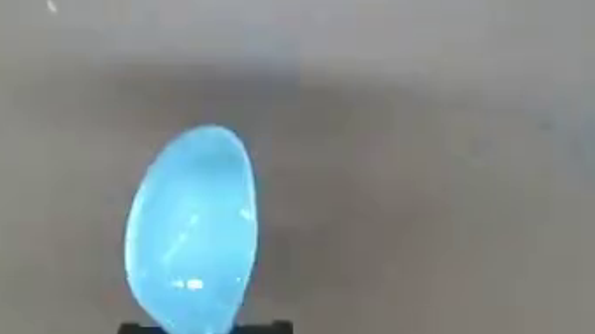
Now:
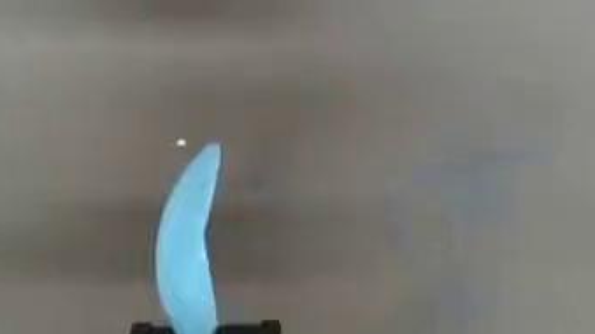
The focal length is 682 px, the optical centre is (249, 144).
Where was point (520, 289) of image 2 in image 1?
[292, 151]
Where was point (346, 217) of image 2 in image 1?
[164, 80]
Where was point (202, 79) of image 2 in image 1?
out of view
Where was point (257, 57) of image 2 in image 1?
out of view
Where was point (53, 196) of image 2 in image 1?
out of view
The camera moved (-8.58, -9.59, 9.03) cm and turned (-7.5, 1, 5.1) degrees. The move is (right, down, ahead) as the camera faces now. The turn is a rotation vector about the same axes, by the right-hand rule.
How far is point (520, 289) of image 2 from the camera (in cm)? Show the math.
Match in image 1: (292, 151)
Lens distortion: small
With the camera's turn undone = (292, 151) rotated by (7.5, -1, -5.1) degrees = (277, 58)
Disparity in x = 277 - 520 = -243 px
Pixels from centre = 277 - 249 = 28 px
Depth = (focal length * move right - pixels from centre * move ahead) / disparity = (682 * (-8.58) - 28 * 9.03) / (-243) = (-5851.56 - 252.84) / (-243) = -6104.4 / (-243) = 25.1 cm
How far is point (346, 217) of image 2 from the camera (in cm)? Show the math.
Match in image 1: (164, 80)
Lens distortion: small
With the camera's turn undone = (164, 80) rotated by (7.5, -1, -5.1) degrees = (140, -3)
Disparity in y = -3 - 217 = -220 px
Pixels from centre = -3 - 144 = -147 px
Depth = (focal length * move down - pixels from centre * move ahead) / disparity = (682 * (-9.59) - (-147) * 9.03) / (-220) = (-6540.38 - (-1327.41)) / (-220) = -5212.97 / (-220) = 23.7 cm
